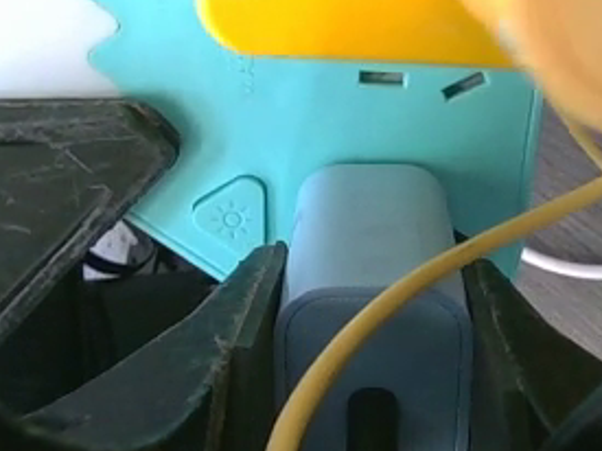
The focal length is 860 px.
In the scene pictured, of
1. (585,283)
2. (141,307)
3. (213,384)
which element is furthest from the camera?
(141,307)

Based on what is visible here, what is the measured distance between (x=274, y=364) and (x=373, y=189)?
0.142 ft

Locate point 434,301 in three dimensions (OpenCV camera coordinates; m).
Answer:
(0.018, 0.010, 0.113)

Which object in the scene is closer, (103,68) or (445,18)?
(445,18)

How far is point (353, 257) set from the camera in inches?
4.84

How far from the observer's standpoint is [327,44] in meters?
0.09

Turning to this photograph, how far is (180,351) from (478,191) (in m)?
0.07

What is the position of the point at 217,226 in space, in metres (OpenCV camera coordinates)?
(-0.015, 0.000, 0.158)

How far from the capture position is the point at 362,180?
144mm

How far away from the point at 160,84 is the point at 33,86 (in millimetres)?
22

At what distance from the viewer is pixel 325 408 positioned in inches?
4.58

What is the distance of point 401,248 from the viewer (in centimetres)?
12.5

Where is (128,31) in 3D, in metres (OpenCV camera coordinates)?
(-0.028, -0.032, 0.142)

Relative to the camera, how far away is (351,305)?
115 mm

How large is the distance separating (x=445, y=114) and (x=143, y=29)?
5.2 cm

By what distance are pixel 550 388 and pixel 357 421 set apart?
33mm

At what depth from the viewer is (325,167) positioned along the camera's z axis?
0.15 metres

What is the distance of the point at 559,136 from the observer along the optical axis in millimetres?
243

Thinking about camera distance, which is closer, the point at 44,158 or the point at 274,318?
the point at 274,318

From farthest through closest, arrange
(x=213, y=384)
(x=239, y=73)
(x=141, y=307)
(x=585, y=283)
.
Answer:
(x=141, y=307), (x=585, y=283), (x=239, y=73), (x=213, y=384)

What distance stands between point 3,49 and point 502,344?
9.6cm

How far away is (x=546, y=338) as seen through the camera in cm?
10.2
